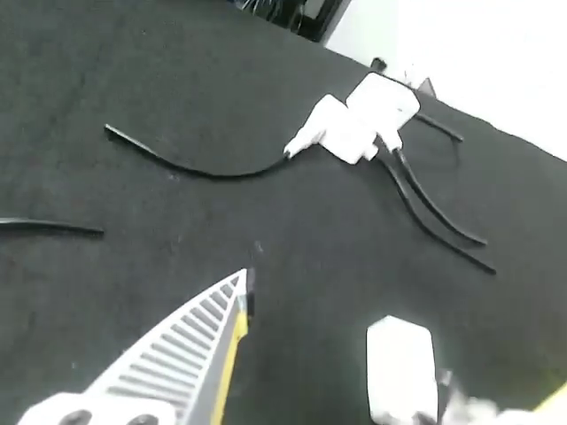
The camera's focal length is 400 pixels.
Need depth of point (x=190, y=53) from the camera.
Roughly 30.7 cm

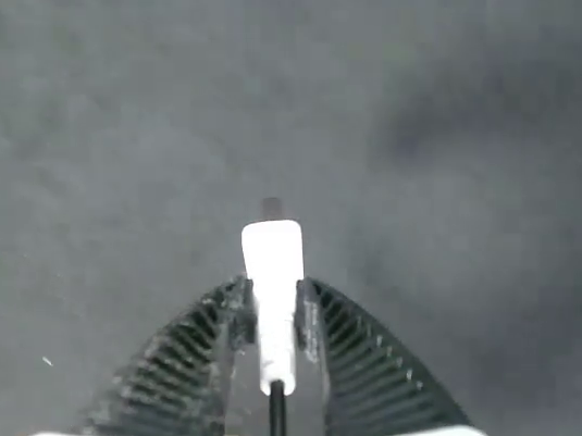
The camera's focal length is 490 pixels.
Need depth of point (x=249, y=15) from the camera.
Roughly 16.3 cm

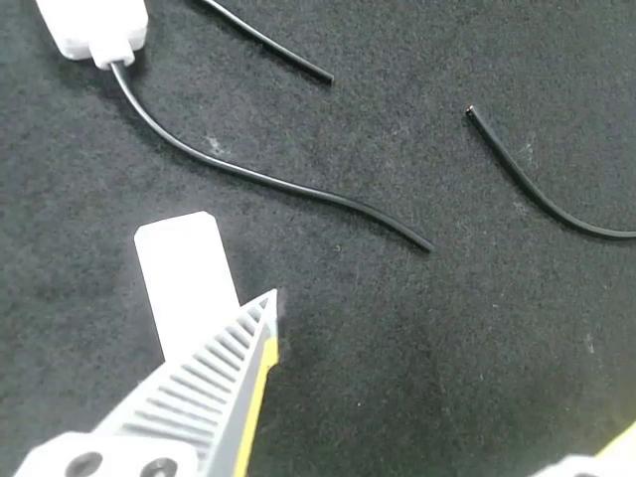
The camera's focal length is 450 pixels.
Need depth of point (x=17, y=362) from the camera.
Roughly 12.6 cm

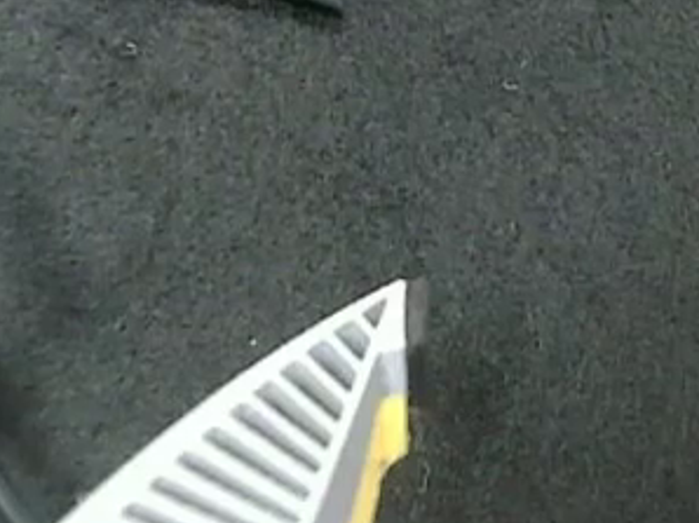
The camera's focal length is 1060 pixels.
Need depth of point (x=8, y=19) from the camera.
Roughly 17.6 cm

